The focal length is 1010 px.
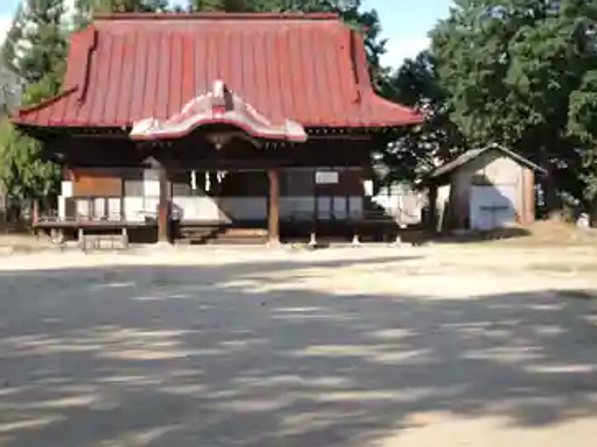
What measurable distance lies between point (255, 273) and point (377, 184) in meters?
25.6

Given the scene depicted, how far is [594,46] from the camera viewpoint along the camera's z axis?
3625 centimetres

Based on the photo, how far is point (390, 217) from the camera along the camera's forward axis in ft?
119

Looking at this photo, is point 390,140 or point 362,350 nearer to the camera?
point 362,350

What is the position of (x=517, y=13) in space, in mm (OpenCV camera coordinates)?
(8034, -7701, 36948)

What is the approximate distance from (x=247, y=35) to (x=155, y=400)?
28.0 m

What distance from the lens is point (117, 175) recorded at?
30841 mm

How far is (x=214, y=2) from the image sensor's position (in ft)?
138

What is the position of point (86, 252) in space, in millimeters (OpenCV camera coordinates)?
(-5538, 751, 26448)

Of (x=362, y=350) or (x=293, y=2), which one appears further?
(x=293, y=2)

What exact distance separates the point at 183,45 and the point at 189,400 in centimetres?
2772

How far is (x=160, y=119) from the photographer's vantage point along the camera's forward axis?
3020cm

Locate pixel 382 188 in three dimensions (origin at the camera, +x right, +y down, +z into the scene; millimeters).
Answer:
(3917, -1651, 47040)

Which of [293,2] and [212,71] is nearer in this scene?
[212,71]

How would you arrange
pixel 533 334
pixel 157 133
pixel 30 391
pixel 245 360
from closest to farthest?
pixel 30 391, pixel 245 360, pixel 533 334, pixel 157 133

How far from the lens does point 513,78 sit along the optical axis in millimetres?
35702

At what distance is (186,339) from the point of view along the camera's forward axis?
33.2 feet

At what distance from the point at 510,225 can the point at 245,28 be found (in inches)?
458

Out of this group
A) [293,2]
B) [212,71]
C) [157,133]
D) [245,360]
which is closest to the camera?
[245,360]

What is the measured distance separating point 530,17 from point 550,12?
0.75 metres

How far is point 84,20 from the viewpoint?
44659 mm

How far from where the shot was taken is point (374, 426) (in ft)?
21.0

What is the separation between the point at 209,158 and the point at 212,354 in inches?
795
